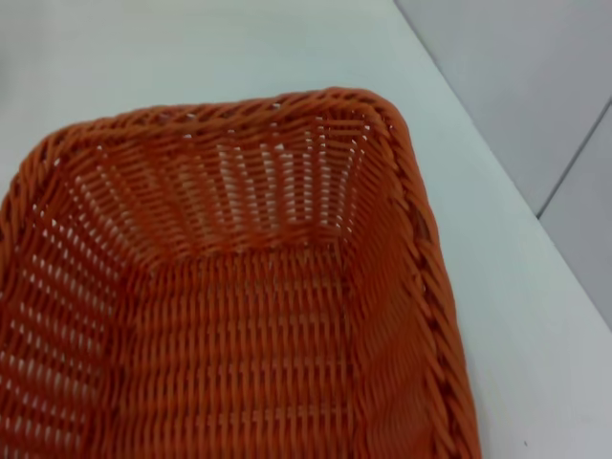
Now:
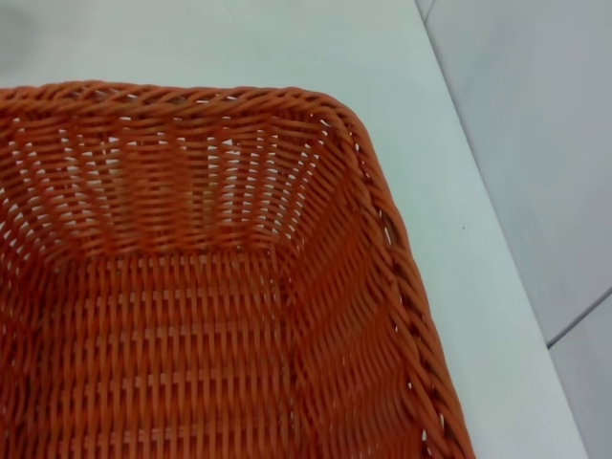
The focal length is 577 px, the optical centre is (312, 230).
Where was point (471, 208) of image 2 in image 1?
[445, 116]
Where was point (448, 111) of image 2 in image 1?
[403, 30]
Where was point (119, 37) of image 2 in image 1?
[83, 47]
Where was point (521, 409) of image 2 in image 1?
[525, 278]
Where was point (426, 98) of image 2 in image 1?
[379, 24]
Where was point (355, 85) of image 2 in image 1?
[310, 30]
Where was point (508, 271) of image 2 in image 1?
[489, 163]
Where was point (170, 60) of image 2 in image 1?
[135, 55]
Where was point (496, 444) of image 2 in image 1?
[509, 311]
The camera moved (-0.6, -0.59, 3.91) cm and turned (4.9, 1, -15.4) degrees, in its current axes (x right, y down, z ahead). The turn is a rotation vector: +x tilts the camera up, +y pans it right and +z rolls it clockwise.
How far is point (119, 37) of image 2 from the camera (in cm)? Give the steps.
In image 1: (83, 47)
Lens distortion: small
Without the rotation = (83, 47) rotated by (-4.9, -1, 15.4) degrees = (127, 45)
Disparity in x = 127 - 119 = 8 px, too small to triangulate
Estimated depth ≈ 45.5 cm
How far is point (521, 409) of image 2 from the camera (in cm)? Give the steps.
In image 1: (525, 278)
Lens distortion: small
Without the rotation = (525, 278) rotated by (-4.9, -1, 15.4) degrees = (490, 381)
Disparity in x = 490 - 521 = -31 px
Pixels from centre = 490 - 312 = 178 px
Depth = (focal length × move right - pixels from centre × move ahead) / disparity = (577 × (-0.6) - 178 × 3.91) / (-31) = (-346.2 - 695.98) / (-31) = -1042.18 / (-31) = 33.6 cm
